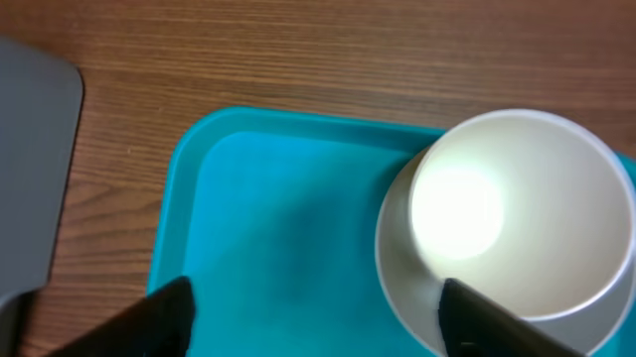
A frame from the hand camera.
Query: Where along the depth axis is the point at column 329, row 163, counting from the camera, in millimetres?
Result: 217 millimetres.
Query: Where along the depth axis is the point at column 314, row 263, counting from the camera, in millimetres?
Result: 213 millimetres.
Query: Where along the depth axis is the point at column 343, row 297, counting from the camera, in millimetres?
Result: 208 millimetres.
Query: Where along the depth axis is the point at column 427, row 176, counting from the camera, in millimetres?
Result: 122 millimetres.
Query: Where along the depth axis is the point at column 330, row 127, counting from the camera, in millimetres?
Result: 212 millimetres.
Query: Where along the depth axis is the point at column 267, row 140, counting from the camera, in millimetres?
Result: 225 millimetres.
